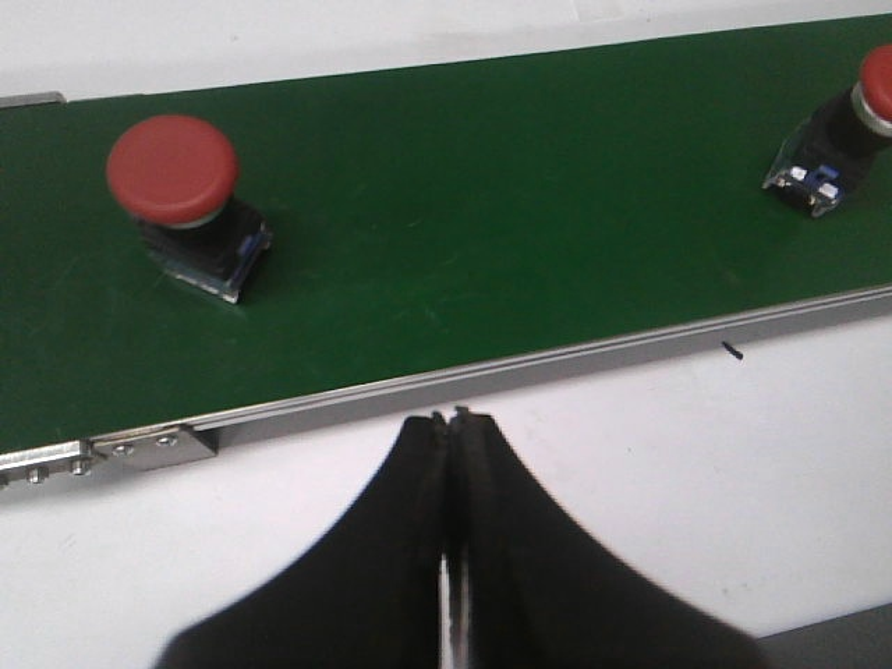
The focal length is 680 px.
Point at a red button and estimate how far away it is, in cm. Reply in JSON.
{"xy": [172, 167], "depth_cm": 21.3}
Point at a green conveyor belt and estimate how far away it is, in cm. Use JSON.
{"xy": [466, 212], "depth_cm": 30.1}
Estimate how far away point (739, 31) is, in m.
0.35
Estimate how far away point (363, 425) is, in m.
0.33
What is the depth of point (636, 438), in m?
0.35
